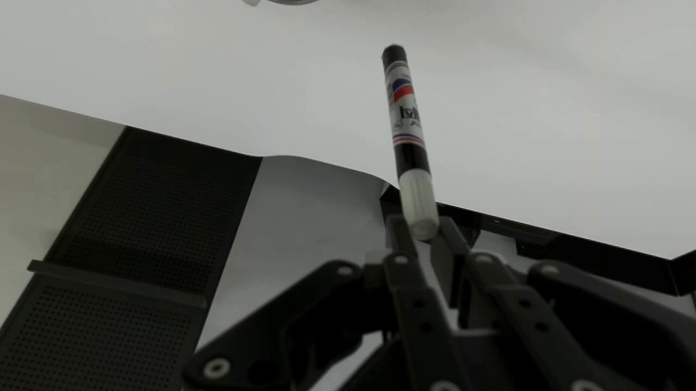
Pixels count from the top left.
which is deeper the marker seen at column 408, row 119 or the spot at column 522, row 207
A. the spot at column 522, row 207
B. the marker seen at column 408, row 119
A
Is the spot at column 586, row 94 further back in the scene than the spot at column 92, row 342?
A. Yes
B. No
B
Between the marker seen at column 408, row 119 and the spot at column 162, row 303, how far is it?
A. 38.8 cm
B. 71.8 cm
B
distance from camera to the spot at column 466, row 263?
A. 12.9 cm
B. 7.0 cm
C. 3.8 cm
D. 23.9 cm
A
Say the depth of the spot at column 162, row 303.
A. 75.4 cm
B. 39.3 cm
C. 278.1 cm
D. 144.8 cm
A
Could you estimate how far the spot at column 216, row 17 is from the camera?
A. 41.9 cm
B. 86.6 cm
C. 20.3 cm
A
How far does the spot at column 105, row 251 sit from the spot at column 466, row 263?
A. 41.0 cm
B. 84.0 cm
B
